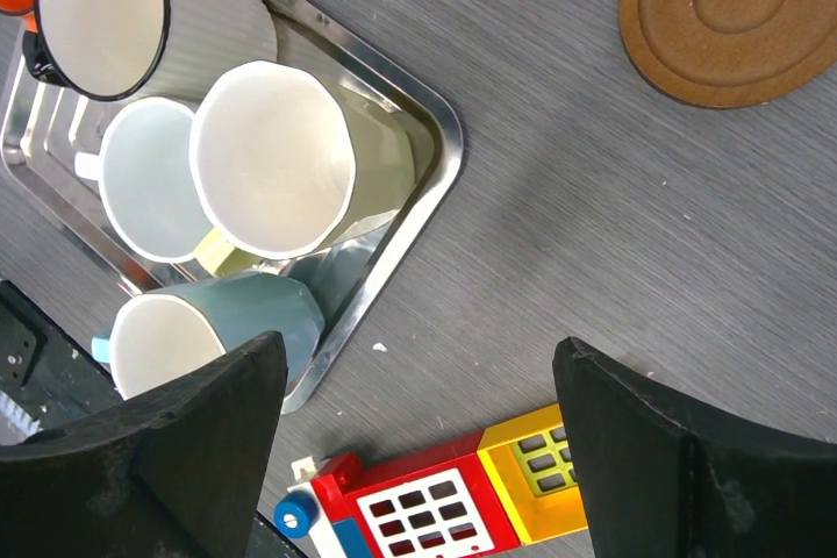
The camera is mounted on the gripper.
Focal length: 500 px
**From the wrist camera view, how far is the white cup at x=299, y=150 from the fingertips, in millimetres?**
148 mm.

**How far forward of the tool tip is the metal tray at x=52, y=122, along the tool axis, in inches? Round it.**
11 in.

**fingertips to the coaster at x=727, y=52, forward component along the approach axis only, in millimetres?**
158 mm.

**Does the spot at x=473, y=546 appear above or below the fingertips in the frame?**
Below.

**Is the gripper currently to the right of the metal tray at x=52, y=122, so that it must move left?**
Yes.

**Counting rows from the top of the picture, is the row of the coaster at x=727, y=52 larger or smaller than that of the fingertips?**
Smaller.

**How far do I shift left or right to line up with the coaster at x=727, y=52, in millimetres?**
Right by 148 mm.

